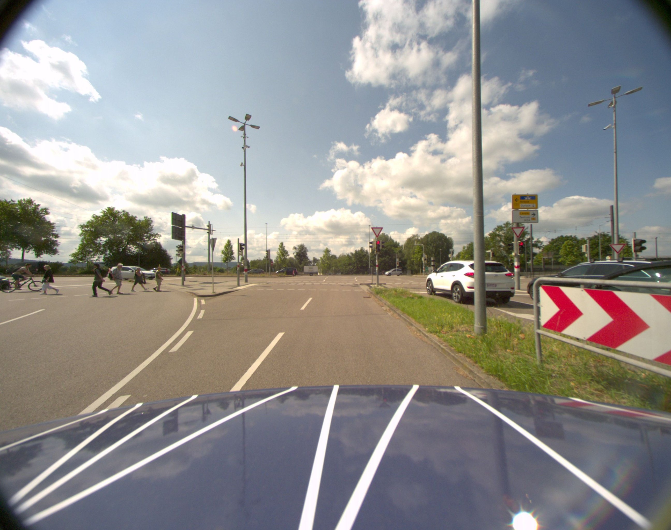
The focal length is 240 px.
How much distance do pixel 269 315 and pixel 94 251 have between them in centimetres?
6676

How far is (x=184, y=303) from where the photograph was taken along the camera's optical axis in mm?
10565

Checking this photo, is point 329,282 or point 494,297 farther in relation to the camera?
point 329,282

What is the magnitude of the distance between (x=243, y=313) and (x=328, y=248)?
5071 cm

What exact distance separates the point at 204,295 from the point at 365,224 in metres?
10.8

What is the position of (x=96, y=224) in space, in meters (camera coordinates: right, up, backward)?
(-48.27, 8.69, -47.28)

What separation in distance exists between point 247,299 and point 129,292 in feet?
30.9

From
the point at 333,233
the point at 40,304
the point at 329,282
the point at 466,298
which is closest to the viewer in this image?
the point at 466,298

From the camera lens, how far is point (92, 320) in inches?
295

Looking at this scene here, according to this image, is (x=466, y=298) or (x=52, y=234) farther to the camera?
(x=52, y=234)

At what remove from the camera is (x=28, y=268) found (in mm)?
14855

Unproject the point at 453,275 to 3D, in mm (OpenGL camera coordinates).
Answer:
(4526, -326, -9158)

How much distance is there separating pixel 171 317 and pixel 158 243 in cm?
5667

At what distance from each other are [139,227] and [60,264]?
18657mm

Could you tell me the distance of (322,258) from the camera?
58.6 m

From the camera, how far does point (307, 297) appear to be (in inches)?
486

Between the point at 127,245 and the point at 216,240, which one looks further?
the point at 127,245

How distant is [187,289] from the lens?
16419 mm

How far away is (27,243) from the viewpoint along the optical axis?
51.3 meters

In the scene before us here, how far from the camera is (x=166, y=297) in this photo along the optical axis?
12452mm

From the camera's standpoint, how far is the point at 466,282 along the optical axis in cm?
830

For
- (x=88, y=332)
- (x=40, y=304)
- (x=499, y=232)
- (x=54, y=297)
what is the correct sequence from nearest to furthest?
(x=88, y=332)
(x=40, y=304)
(x=54, y=297)
(x=499, y=232)

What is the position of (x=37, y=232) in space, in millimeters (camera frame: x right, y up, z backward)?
(-62354, 7336, -49101)
